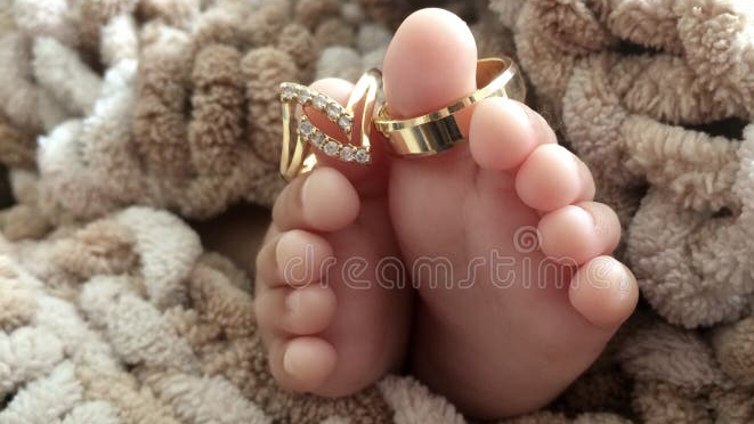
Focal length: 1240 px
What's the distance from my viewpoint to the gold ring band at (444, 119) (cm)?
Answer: 16.4cm
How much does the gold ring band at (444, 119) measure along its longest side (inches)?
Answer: 0.8in
